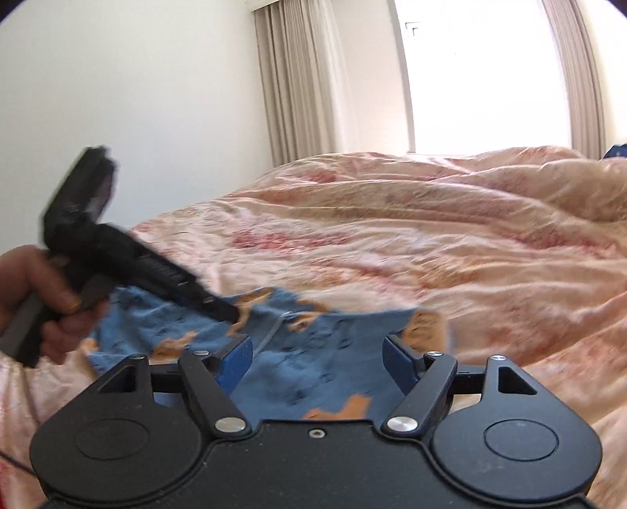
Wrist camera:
> When you look at this picture and think about how far things are from the camera, which would you say is nearer, the spot at pixel column 127, row 208 or the spot at pixel column 252, row 379?
The spot at pixel column 252, row 379.
> When you look at this picture and think about how far things are from the camera, which would you say is nearer, the spot at pixel column 331, row 300 or the spot at pixel column 118, row 58?
The spot at pixel column 331, row 300.
> When you look at this picture and think about how far things are from the camera, which would you say is nearer, the spot at pixel column 469, row 221 or the spot at pixel column 116, row 102?
The spot at pixel column 469, row 221.
> Please tell me the depth of the spot at pixel column 238, row 200 as seen from the camera. In metres, please.
0.894 meters.
> Distance from the spot at pixel column 469, row 221 to the spot at pixel column 127, row 208 in metres?
1.699 meters.
> Let me check the distance from the spot at pixel column 252, row 379 to the spot at pixel column 331, row 300. In metres, please.
0.127 meters.
